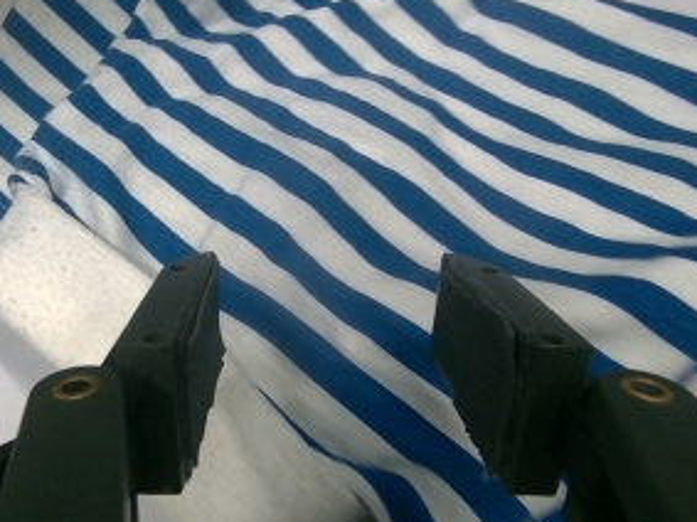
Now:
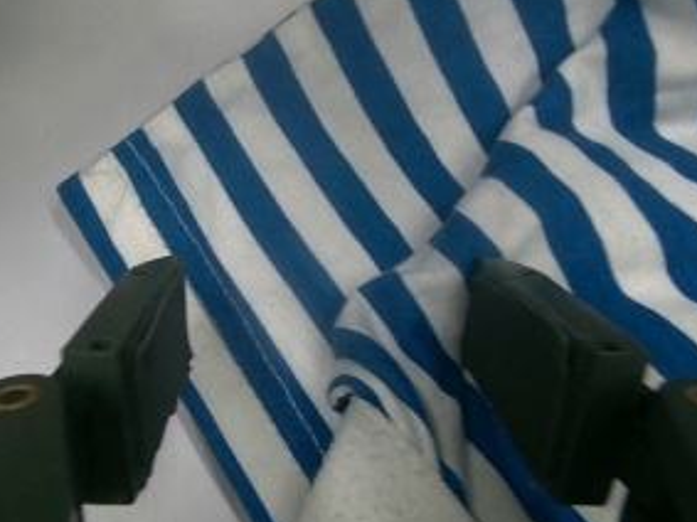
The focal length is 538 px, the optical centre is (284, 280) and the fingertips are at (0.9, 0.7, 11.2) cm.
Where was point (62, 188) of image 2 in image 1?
out of view
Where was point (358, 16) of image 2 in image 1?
[26, 23]
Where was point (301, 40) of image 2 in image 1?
[4, 46]
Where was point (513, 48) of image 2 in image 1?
[113, 12]
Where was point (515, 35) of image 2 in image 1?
[112, 6]
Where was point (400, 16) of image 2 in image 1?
[48, 16]
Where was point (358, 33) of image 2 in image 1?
[30, 31]
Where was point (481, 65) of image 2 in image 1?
[100, 26]
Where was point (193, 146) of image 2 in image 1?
out of view
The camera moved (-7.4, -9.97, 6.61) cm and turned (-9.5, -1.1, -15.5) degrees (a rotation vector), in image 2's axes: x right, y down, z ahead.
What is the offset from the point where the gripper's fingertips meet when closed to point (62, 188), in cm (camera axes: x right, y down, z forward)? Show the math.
In image 1: out of view, so can't triangulate
Depth by eye ≈ 12.2 cm
Right of the camera = (x − centre x) × depth ÷ focal length = (62 − 284) × 12.2 ÷ 538 = -5.0 cm
Down from the camera = (y − centre y) × depth ÷ focal length = (188 − 280) × 12.2 ÷ 538 = -2.1 cm
Offset = (right, down, depth) − fingertips = (-5.0, -2.1, 12.2) − (0.9, 0.7, 11.2) = (-5.9, -2.8, 1.0) cm
Between the fingers? no
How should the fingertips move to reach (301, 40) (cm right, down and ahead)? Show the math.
In image 1: (4, 46)
Lens distortion: small
With the camera's turn undone = (4, 46) rotated by (9.5, 1.1, 15.5) degrees = (80, -140)
Disparity in x = 80 − 301 = -221 px
Pixels from centre = 80 − 284 = -204 px
Depth = (focal length × move right − pixels from centre × move ahead) ÷ disparity = (538 × (-7.4) − (-204) × 6.61) ÷ (-221) = (-3981.2 − (-1348.44)) ÷ (-221) = -2632.76 ÷ (-221) = 11.9 cm
Right of the camera = (x − centre x) × depth ÷ focal length = (301 − 284) × 11.9 ÷ 538 = 0.4 cm
Down from the camera = (y − centre y) × depth ÷ focal length = (40 − 280) × 11.9 ÷ 538 = -5.3 cm
Offset = (right, down, depth) − fingertips = (0.4, -5.3, 11.9) − (0.9, 0.7, 11.2) = (-0.5, -6.0, 0.7) cm
Between the fingers? no
